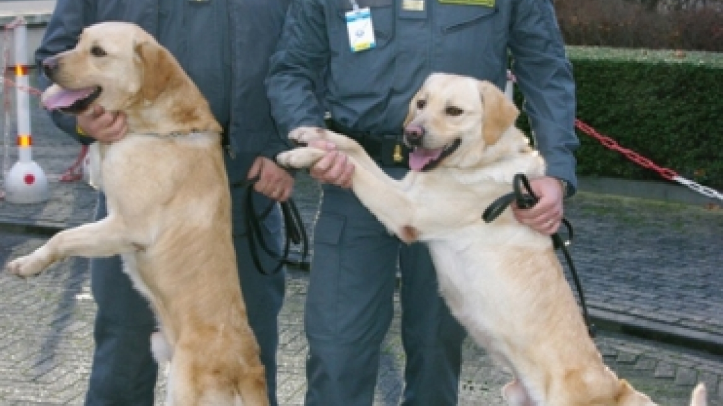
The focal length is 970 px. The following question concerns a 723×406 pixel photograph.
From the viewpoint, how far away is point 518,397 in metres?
3.51

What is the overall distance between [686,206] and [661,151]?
65cm

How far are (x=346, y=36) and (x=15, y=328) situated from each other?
3283 millimetres

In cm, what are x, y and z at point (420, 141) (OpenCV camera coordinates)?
(20, -21, 333)

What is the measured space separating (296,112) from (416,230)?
0.61 meters

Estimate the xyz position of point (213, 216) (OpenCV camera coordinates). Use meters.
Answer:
(-0.55, 0.05, 3.60)

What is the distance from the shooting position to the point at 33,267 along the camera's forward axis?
3.46 m

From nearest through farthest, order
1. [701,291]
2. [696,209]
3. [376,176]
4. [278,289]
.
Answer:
[376,176]
[278,289]
[701,291]
[696,209]

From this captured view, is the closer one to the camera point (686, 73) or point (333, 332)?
point (333, 332)

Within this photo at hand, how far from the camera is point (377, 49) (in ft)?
11.5

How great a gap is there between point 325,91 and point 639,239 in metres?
5.20

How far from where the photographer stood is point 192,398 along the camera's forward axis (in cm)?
334

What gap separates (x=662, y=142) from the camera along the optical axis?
996 cm

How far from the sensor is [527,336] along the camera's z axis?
342 cm

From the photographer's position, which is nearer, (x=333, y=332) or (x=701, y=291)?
(x=333, y=332)

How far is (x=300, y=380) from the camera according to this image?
5070 mm

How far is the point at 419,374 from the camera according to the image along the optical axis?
383 cm

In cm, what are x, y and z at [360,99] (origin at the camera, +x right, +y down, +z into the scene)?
(0, -38, 356)

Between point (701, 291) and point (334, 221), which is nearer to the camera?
point (334, 221)

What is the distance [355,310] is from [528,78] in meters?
1.12

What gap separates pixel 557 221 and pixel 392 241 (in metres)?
0.61

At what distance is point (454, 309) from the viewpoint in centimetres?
358

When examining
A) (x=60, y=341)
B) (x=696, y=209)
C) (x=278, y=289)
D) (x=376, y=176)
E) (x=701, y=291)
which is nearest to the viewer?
(x=376, y=176)
